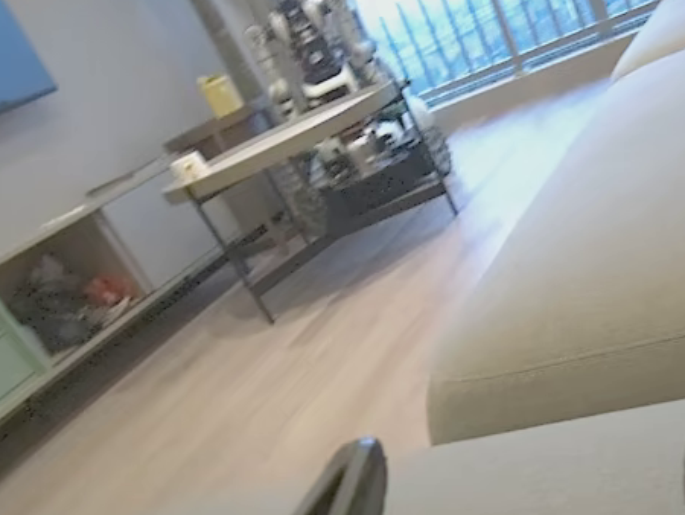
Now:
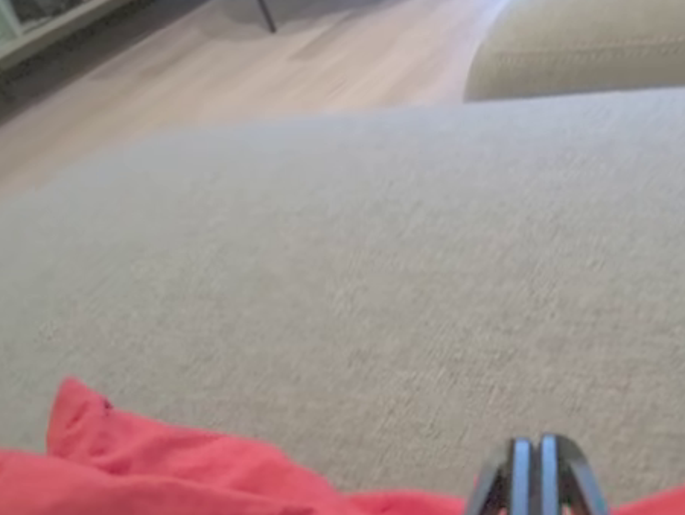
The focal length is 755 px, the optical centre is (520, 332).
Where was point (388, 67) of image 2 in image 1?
[379, 342]
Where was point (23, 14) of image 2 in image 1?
[52, 348]
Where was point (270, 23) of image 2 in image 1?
[268, 316]
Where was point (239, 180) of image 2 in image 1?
out of view
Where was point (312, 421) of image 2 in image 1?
out of view
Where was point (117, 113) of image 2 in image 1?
[142, 426]
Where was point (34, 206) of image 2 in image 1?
out of view
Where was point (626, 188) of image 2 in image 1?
out of view
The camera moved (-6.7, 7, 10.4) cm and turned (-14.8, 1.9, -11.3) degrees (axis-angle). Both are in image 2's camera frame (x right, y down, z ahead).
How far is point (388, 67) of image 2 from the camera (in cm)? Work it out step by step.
Match in image 1: (379, 342)
Lens distortion: small
Without the rotation = (379, 342) rotated by (14.8, -1.9, 11.3) degrees = (368, 112)
Shift in y = 112 - 67 = 45 px
Pixels from centre = 112 - 332 = -220 px
Depth = (focal length * move down - pixels from centre * move ahead) / shift = (755 * 7 - (-220) * 10.4) / 45 = (5285 - (-2288)) / 45 = 7573 / 45 = 168.3 cm
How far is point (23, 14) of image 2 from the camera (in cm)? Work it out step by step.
Match in image 1: (52, 348)
Lens distortion: too large to triangulate
Estimated depth ~ 212.2 cm
